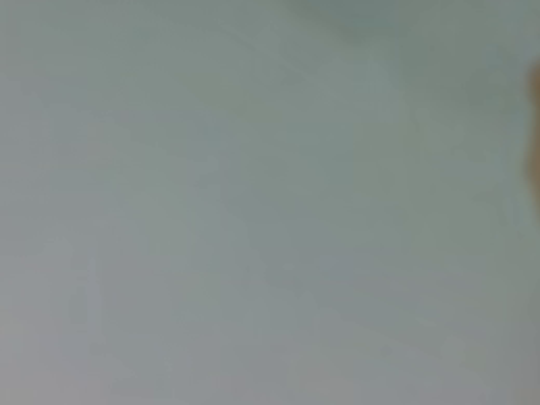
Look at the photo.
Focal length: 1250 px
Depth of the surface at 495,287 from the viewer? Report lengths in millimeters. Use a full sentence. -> The picture puts the surface at 495,287 at a depth of 253 mm.
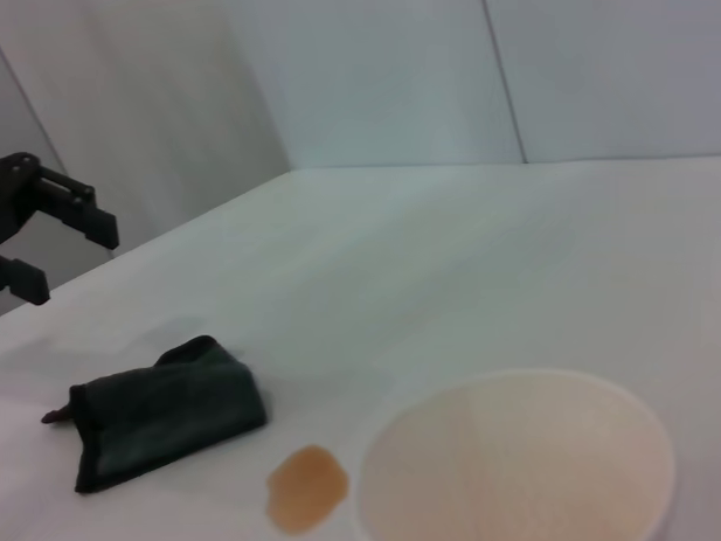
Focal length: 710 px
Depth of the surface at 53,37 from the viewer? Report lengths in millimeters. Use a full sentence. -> The picture puts the surface at 53,37 at a depth of 1638 mm.
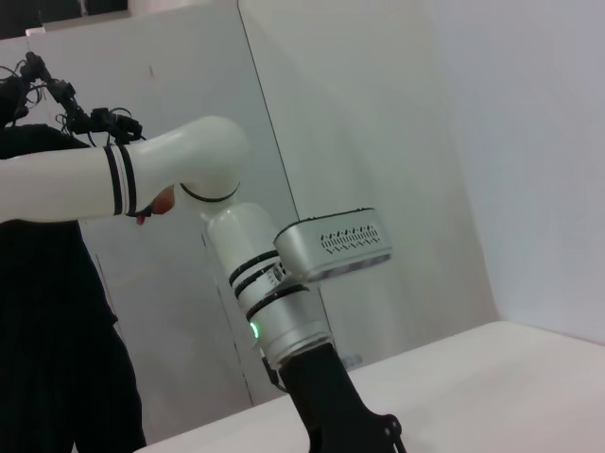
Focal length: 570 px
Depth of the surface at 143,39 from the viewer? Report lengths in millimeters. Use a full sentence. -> The picture puts the surface at 143,39 at a depth of 1945 mm.
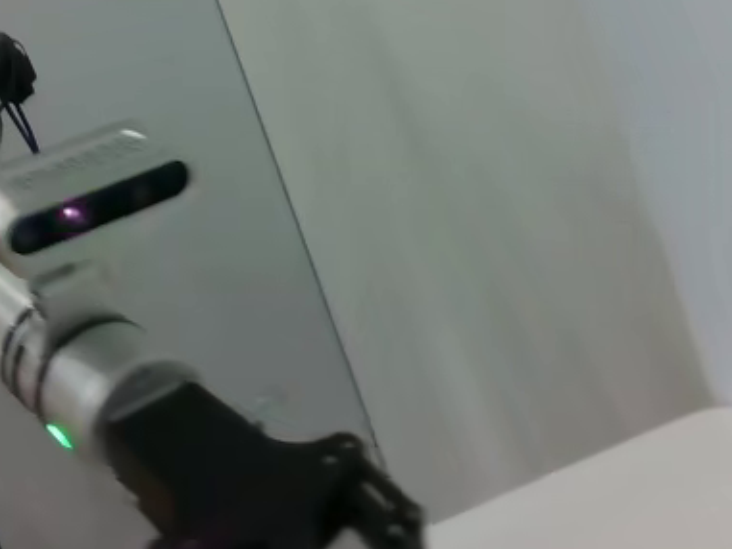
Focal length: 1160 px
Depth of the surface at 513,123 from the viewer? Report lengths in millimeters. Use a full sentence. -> The picture puts the surface at 513,123 at a depth of 1378 mm.
